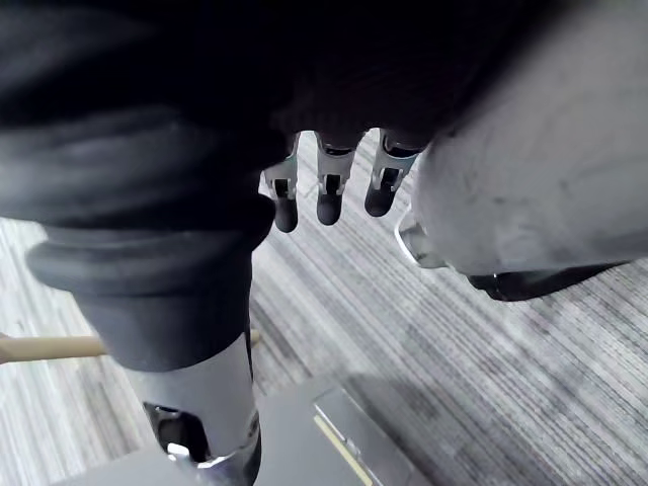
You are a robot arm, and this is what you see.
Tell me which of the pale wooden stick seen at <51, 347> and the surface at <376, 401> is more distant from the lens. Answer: The farther one is the surface at <376, 401>.
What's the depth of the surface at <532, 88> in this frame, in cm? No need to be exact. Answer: Somewhere near 7 centimetres.
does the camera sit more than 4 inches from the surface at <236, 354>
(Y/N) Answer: N
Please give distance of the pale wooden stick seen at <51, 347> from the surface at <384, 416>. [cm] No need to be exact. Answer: 44 centimetres or so.
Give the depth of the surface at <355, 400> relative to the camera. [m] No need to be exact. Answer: Approximately 0.49 metres.
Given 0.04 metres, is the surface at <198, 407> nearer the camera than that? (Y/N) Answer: N
